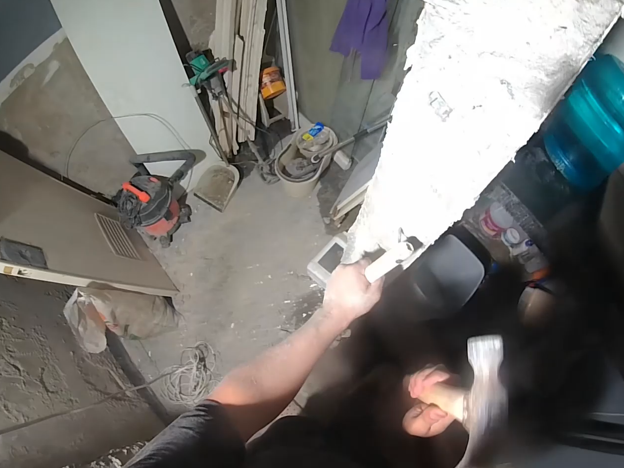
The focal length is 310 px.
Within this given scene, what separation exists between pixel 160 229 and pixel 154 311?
0.50 metres

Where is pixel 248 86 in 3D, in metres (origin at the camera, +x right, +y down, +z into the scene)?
(-0.378, -0.884, 1.644)

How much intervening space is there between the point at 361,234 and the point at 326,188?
1.27 metres

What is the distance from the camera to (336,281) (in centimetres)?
48.1

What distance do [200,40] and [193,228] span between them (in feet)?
3.66

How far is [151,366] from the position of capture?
55.98 inches

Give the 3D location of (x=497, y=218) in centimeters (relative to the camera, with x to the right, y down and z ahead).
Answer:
(90.8, -9.0, 129.2)

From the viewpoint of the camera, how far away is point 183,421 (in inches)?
10.93

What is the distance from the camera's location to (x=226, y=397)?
34.2 centimetres

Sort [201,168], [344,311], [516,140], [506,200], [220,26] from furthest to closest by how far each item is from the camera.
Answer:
[201,168] > [220,26] > [506,200] > [344,311] > [516,140]

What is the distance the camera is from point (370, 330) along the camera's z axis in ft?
4.83

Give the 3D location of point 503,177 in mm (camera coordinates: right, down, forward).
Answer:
(479, -151, 646)

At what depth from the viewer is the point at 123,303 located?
103.3 cm

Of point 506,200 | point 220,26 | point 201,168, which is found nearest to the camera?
point 506,200

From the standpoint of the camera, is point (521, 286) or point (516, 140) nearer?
point (516, 140)

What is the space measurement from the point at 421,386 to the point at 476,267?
0.98 m

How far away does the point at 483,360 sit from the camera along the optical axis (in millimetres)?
188

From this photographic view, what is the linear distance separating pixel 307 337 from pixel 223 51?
1.51 metres

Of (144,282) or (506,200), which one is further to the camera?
(144,282)

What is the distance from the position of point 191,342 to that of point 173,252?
1.778ft

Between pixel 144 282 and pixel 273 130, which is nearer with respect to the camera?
pixel 144 282

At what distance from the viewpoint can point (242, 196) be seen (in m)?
1.81

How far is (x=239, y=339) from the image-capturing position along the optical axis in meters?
1.46
